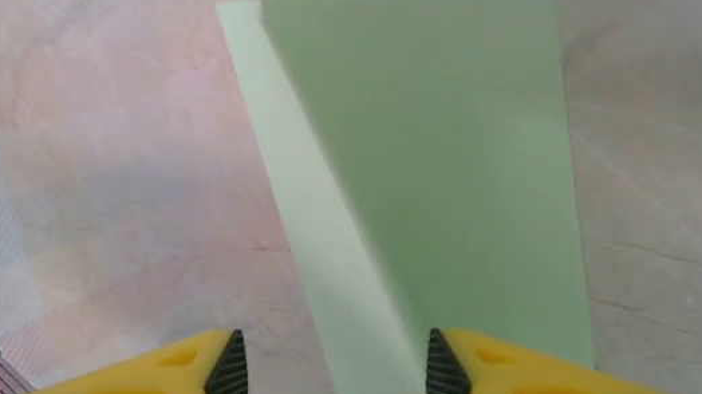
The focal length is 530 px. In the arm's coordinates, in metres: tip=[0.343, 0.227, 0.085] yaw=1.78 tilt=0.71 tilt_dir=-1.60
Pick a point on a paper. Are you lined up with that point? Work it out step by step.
Paper: pixel (401, 75)
Spot straight below the gripper: (499, 223)
Error right in the image ≈ -0.032 m
Error up in the image ≈ 0.038 m
Image right, in the arm's axes = (cos(yaw), sin(yaw)) = (cos(1.78), sin(1.78)) = (-0.208, 0.978)
Image up, in the arm's axes = (-sin(yaw), cos(yaw)) = (-0.978, -0.208)
Move = error right × image right + error up × image up = -0.032 × (-0.208, 0.978) + 0.038 × (-0.978, -0.208) = (-0.031, -0.039) m
Target = tip + move = (0.343, 0.227) + (-0.031, -0.039) = (0.312, 0.188) m
Distance to move = √((-0.031)² + (-0.039)²) = 0.050 m
Lined up (within 0.02 m)? 0.050 ≥ 0.02, so no
